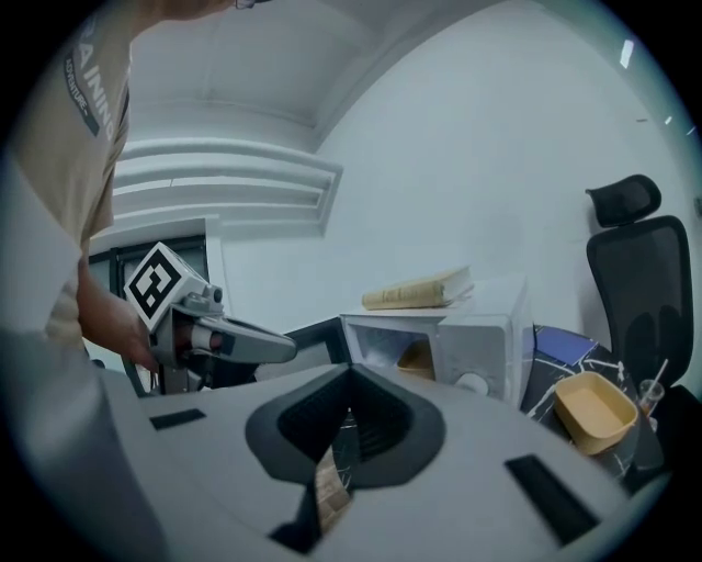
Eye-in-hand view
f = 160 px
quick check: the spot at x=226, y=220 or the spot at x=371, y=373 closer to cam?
the spot at x=371, y=373
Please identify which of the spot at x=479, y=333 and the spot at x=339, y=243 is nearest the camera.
the spot at x=479, y=333
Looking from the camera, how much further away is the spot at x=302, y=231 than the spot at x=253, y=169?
19.7 inches
